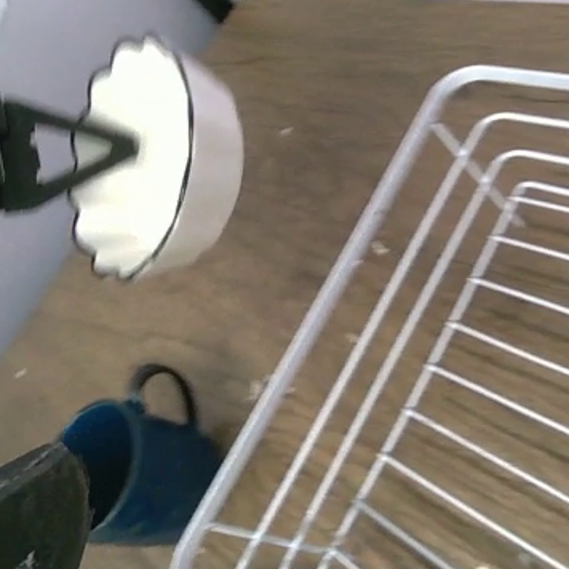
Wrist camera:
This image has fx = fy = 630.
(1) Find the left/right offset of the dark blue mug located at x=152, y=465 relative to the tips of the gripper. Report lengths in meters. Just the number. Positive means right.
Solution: -0.141
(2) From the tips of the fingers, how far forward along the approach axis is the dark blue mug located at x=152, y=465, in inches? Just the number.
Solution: 9.0
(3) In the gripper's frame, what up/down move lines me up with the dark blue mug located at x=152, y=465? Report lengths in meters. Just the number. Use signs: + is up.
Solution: -0.215
